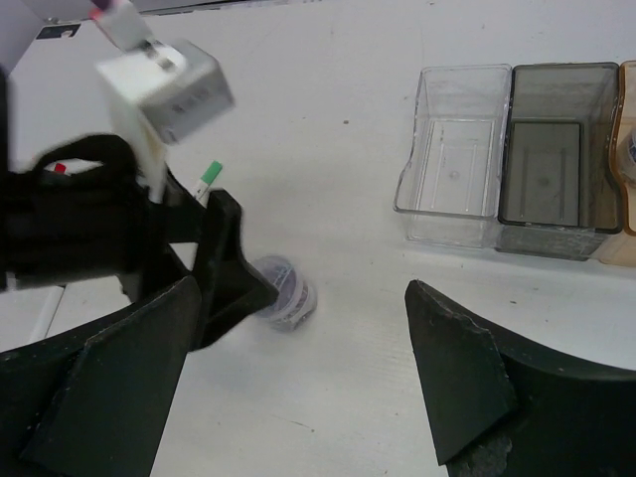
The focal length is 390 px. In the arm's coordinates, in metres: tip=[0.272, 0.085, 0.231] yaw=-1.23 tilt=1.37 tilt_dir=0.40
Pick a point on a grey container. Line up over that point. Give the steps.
Grey container: at (559, 199)
Going straight down, the gripper lands at: (382, 373)
Offset right in the image ~ 0.172 m
Offset up in the image ~ 0.144 m
Image right, in the arm's axes = (cos(yaw), sin(yaw)) = (cos(-1.23), sin(-1.23)) = (0.334, -0.942)
Image up, in the arm's axes = (-sin(yaw), cos(yaw)) = (0.942, 0.334)
Move = offset right * image right + offset up * image up = 0.172 * (0.334, -0.942) + 0.144 * (0.942, 0.334) = (0.193, -0.114) m
Target = tip + move = (0.272, 0.085) + (0.193, -0.114) = (0.465, -0.029) m
Length of the move = sqrt(0.193**2 + (-0.114)**2) = 0.224 m
Lined up already (within 0.02 m)? 0.224 >= 0.02, so no
